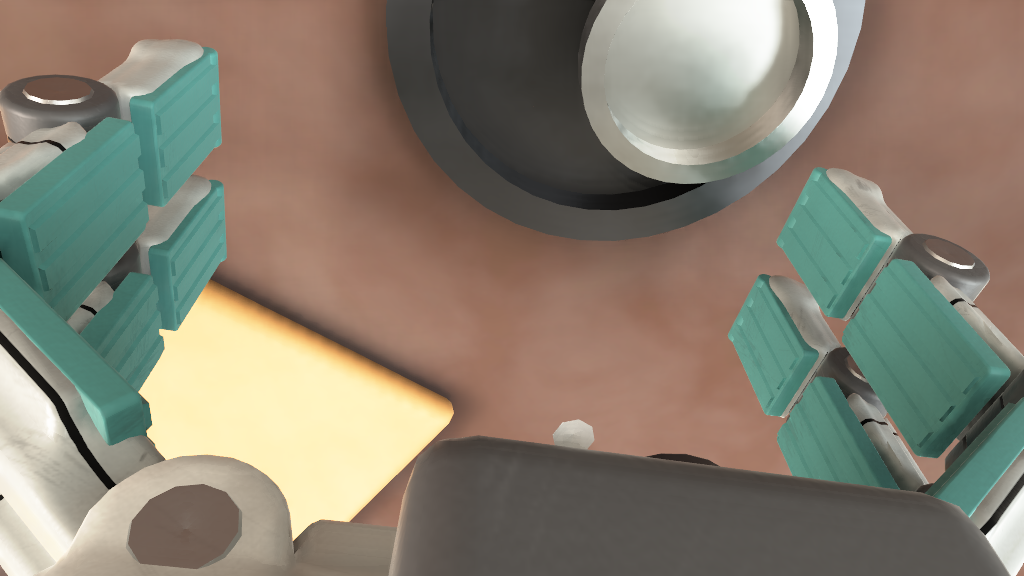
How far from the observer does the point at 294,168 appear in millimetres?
170

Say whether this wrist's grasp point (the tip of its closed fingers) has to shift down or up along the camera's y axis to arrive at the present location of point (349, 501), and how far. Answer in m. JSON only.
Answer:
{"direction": "down", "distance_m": 0.090}

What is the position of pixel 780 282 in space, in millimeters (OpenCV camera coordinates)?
(61, -1, 155)

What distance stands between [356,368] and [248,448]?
0.050 metres

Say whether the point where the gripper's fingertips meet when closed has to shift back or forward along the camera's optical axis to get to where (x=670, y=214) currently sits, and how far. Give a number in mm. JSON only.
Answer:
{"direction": "forward", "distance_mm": 21}

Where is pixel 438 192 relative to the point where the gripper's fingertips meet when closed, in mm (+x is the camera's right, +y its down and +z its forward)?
(-18, -8, 26)

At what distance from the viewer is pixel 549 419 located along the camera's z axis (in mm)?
226

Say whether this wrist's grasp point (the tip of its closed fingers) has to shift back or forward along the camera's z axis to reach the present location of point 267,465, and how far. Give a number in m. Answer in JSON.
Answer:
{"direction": "forward", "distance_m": 0.073}

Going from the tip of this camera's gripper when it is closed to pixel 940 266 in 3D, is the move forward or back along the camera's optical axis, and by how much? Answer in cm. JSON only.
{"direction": "back", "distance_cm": 3.4}

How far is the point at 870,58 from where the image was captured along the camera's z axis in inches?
6.13

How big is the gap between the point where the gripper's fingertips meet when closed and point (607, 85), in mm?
35

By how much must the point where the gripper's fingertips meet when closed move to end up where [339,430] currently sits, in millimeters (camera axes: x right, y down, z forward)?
(-53, 61, 64)

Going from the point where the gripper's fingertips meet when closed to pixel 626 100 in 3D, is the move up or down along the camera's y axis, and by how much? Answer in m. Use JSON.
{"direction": "up", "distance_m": 0.025}

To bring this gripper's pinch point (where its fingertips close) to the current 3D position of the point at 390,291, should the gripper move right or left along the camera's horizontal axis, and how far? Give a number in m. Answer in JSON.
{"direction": "left", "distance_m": 0.034}

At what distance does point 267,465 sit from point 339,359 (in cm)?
5.3

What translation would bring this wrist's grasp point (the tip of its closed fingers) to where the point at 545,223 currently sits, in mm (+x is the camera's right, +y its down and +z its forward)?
(9, 1, 22)

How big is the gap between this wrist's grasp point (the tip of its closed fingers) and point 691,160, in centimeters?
4.4

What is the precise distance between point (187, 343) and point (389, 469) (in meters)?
0.075

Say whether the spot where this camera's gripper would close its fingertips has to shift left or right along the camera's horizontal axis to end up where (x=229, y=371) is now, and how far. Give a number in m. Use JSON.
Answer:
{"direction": "left", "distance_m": 0.081}

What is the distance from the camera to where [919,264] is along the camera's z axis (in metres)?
0.116
